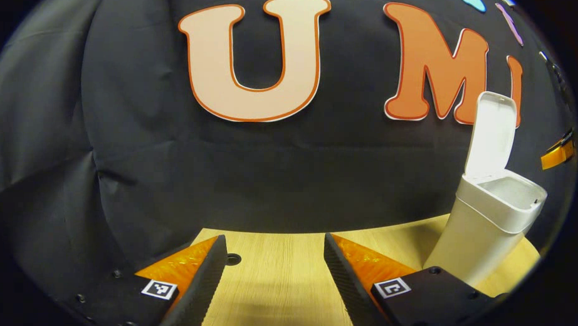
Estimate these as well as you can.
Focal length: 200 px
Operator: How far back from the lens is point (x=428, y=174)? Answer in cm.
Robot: 49 cm
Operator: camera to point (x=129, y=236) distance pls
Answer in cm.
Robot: 38 cm
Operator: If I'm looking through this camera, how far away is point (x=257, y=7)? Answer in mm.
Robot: 283 mm
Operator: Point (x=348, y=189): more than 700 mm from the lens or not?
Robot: no
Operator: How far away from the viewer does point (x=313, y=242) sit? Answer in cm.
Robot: 60 cm
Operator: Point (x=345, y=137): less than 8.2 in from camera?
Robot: no
